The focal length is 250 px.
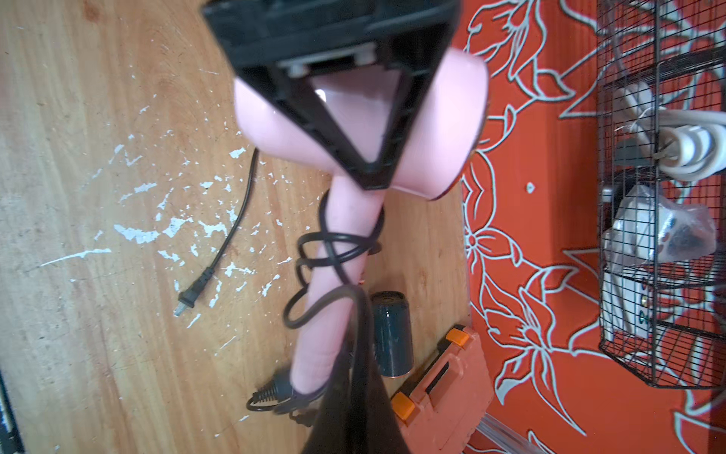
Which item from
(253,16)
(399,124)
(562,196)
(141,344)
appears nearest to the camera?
(253,16)

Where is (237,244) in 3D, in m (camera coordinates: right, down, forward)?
(-0.155, 0.028, 0.335)

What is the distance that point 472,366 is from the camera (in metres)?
0.555

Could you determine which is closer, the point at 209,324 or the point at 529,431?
the point at 209,324

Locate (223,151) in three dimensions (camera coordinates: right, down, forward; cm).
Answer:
(-16.7, -8.3, 32.3)

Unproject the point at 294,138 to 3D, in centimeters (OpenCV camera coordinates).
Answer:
(-2.9, -3.7, 12.3)

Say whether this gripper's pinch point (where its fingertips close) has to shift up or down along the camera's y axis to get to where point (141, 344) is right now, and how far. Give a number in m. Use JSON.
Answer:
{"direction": "down", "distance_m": 0.077}

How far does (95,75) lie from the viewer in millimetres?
256

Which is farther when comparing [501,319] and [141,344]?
[501,319]

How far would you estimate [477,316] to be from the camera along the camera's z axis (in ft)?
2.189

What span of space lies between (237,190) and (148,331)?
0.179 meters

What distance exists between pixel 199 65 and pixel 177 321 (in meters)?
0.286

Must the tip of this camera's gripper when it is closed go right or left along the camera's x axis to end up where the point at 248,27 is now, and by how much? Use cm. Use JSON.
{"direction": "left", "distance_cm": 3.0}

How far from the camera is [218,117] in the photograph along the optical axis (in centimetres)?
31.8

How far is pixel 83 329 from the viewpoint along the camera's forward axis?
25.7 centimetres

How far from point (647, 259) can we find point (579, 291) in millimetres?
218

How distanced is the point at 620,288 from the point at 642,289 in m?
0.024

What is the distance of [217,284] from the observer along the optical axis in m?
0.323

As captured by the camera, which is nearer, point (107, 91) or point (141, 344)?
point (107, 91)

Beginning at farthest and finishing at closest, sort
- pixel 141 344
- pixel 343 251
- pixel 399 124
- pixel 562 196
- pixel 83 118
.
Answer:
1. pixel 562 196
2. pixel 141 344
3. pixel 83 118
4. pixel 343 251
5. pixel 399 124

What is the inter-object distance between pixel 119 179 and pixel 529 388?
0.837 m

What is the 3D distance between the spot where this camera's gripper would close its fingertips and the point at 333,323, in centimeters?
9.7

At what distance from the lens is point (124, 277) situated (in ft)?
0.897

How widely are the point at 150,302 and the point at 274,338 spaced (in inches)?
6.17

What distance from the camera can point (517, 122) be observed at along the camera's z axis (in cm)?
51.6

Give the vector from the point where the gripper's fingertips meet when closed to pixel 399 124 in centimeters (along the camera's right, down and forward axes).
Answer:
(1.7, -8.8, 0.9)

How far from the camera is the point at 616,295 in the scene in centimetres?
35.9
